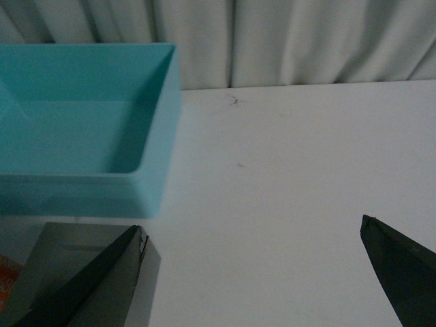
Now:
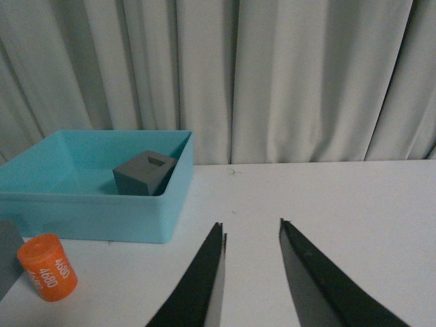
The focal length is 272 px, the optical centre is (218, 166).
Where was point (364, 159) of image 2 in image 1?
[408, 78]
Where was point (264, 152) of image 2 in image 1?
[277, 72]
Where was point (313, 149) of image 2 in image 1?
[343, 64]
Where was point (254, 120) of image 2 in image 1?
[268, 25]
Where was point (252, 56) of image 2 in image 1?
out of view
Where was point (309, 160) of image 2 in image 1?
[335, 80]
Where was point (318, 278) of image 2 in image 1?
on the gripper
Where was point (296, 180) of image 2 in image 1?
[319, 112]
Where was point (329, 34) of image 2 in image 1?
out of view
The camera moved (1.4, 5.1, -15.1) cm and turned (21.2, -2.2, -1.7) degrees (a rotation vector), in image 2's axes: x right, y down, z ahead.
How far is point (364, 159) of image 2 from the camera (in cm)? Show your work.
Match in image 1: (408, 78)
Lens distortion: small
With the camera's turn undone = (408, 78) rotated by (-21.2, 2.2, 1.7) degrees = (416, 186)
Parallax in x = 416 - 364 = 52 px
Pixels from centre = 416 - 218 = 198 px
Depth = (focal length * move right - pixels from centre * move ahead) / parallax = (272 * 1.4 - 198 * (-15.1)) / 52 = (380.8 - (-2989.8)) / 52 = 3370.6 / 52 = 64.8 cm
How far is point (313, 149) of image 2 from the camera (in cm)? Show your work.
Match in image 1: (343, 64)
Lens distortion: small
With the camera's turn undone = (343, 64) rotated by (-21.2, 2.2, 1.7) degrees = (349, 172)
Parallax in x = 349 - 313 = 36 px
Pixels from centre = 349 - 218 = 131 px
Depth = (focal length * move right - pixels from centre * move ahead) / parallax = (272 * 1.4 - 131 * (-15.1)) / 36 = (380.8 - (-1978.1)) / 36 = 2358.9 / 36 = 65.5 cm
